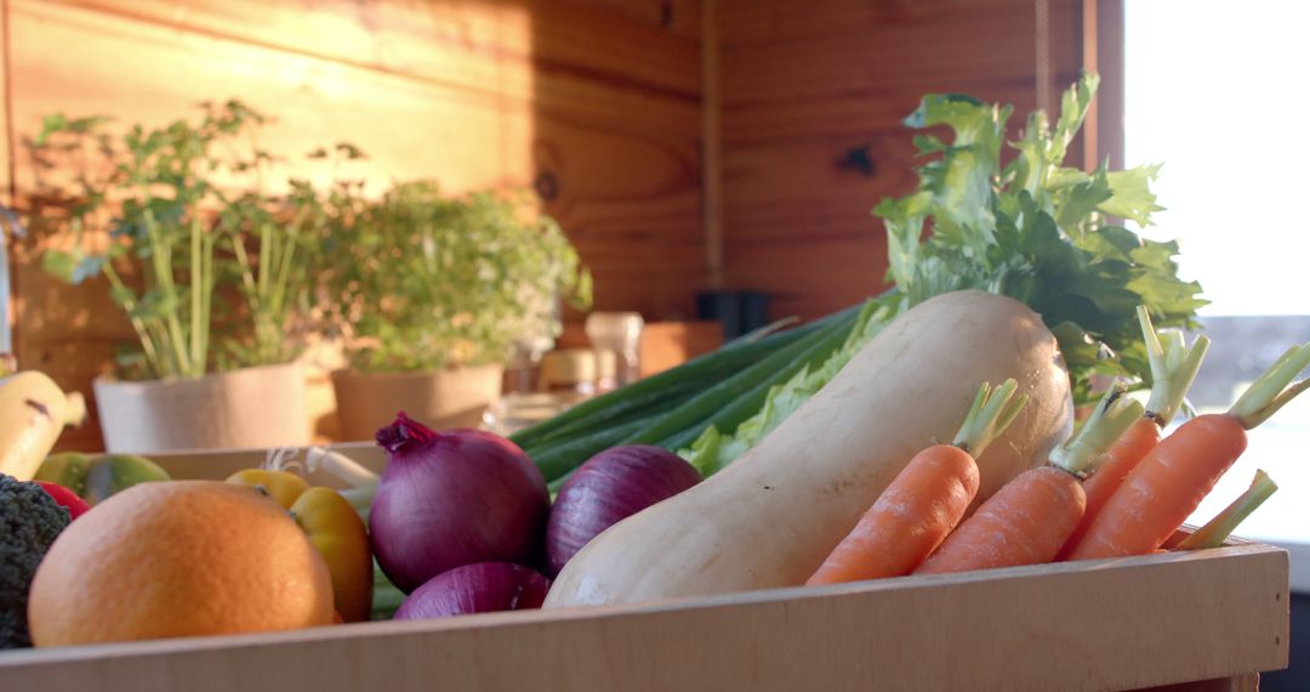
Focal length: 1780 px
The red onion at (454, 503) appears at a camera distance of 72.4 cm.
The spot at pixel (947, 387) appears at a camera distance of 73.2 cm.
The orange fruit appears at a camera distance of 55.9 cm.
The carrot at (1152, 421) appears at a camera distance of 67.2 cm.
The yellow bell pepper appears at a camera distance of 71.2 cm.
